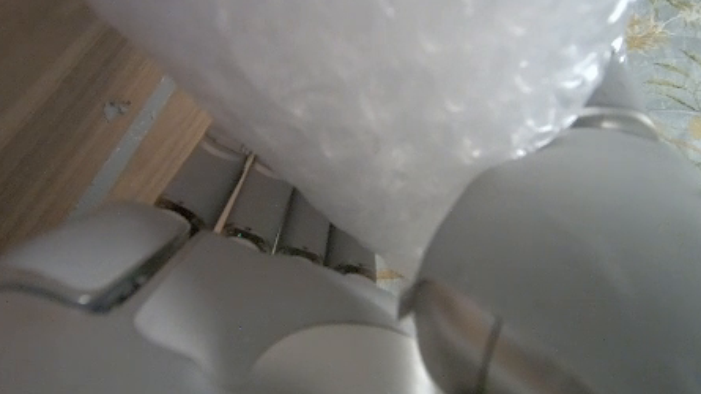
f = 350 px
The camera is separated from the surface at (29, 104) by 0.19 meters.
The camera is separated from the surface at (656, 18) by 0.68 meters.
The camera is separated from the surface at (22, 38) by 0.18 meters.
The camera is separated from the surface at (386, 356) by 0.06 meters.
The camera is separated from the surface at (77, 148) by 0.23 meters.
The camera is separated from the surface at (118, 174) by 0.27 meters.
